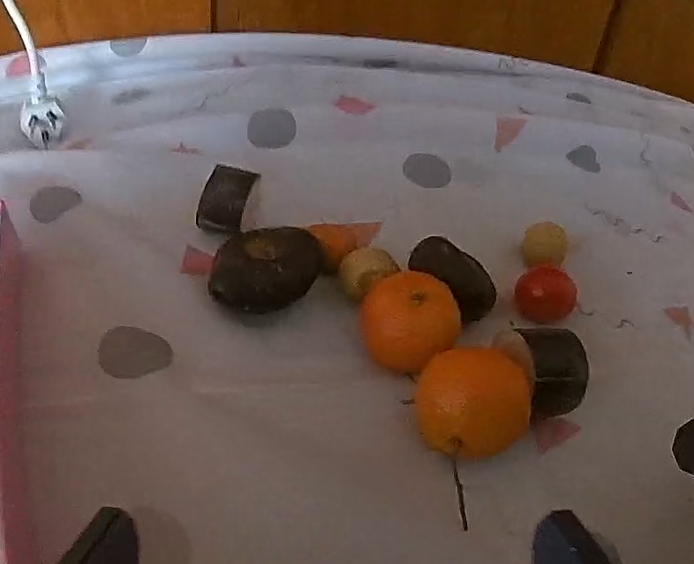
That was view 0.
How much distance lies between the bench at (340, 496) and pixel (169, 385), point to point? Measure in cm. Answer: about 7.5cm
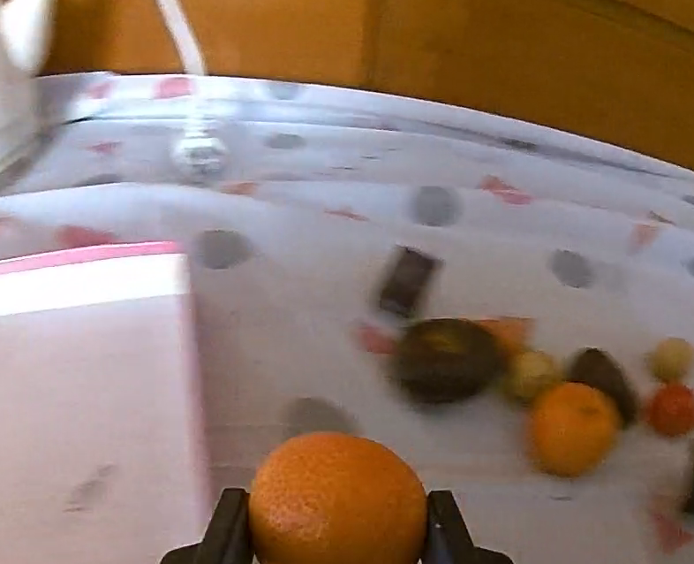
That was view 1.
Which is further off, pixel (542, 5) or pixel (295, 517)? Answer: pixel (542, 5)
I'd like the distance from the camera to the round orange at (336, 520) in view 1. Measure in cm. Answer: about 9.4cm
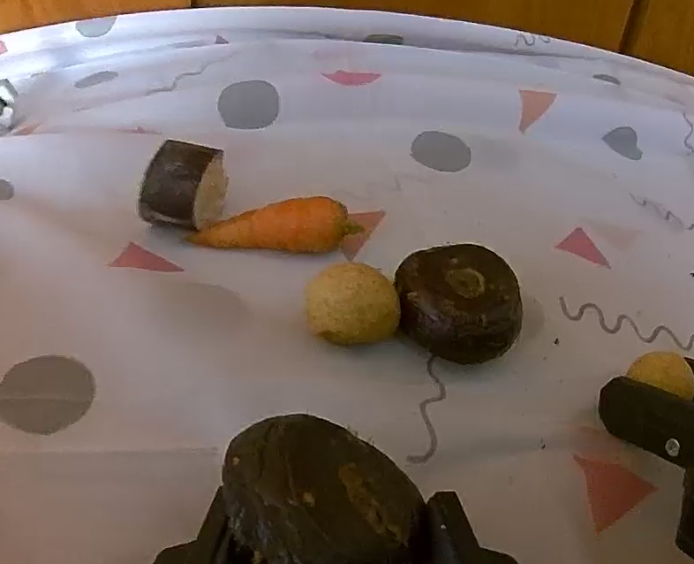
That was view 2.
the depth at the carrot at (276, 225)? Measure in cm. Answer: about 19.0cm
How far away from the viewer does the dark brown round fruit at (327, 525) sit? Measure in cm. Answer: about 9.1cm
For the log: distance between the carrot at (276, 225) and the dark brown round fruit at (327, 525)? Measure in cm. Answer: about 12.0cm
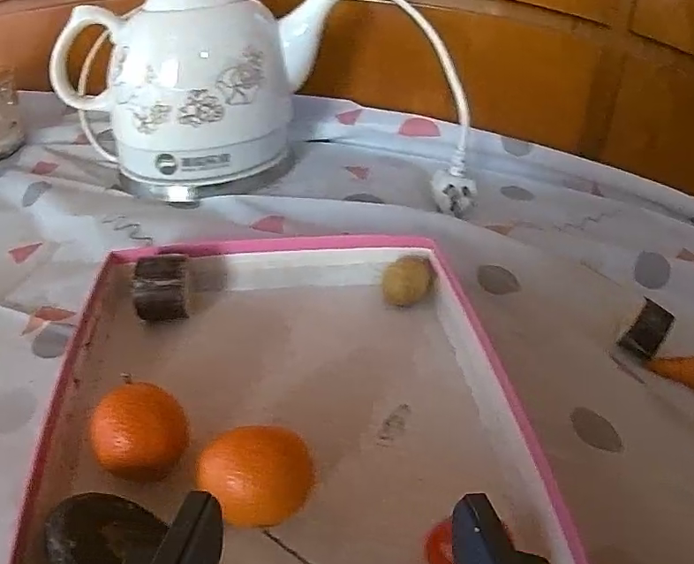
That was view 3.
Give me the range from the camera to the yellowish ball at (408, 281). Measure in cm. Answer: about 29.3cm
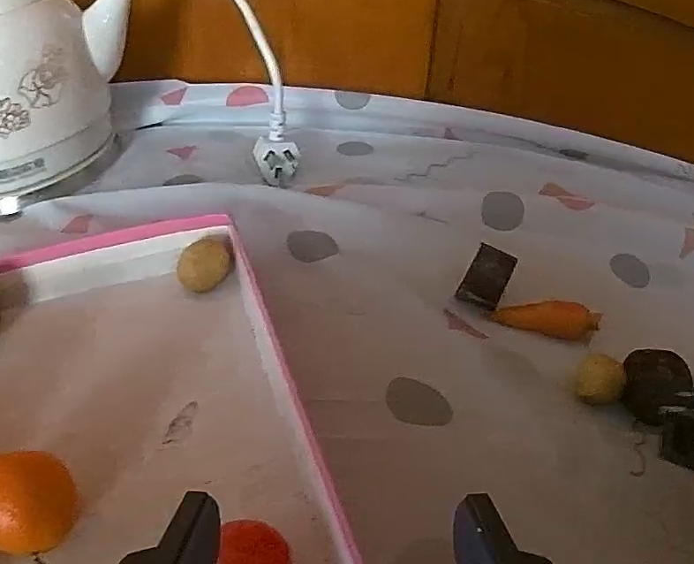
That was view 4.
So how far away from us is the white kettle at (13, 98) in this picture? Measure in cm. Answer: about 30.4cm
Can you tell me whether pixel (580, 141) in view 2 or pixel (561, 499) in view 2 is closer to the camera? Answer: pixel (561, 499) in view 2
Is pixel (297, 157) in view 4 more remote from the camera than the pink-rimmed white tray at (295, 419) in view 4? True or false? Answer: true
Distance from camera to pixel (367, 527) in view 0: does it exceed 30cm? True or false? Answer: false
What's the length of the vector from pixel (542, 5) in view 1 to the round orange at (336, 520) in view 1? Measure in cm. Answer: about 46.3cm
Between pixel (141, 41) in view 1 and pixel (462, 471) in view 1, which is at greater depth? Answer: pixel (141, 41) in view 1
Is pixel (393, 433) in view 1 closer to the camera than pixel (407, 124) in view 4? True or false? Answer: true
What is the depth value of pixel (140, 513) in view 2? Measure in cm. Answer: about 11.3cm
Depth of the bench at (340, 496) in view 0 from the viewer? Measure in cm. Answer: about 16.7cm
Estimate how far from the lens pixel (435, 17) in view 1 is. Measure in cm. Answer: about 42.4cm
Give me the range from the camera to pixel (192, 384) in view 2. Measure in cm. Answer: about 14.5cm
